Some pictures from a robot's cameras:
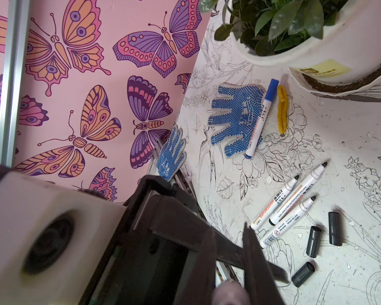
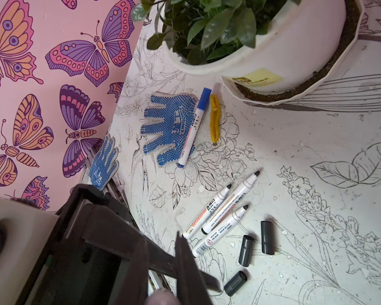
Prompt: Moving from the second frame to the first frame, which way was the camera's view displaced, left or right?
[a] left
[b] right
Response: a

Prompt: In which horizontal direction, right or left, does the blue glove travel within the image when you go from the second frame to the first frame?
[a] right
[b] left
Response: a

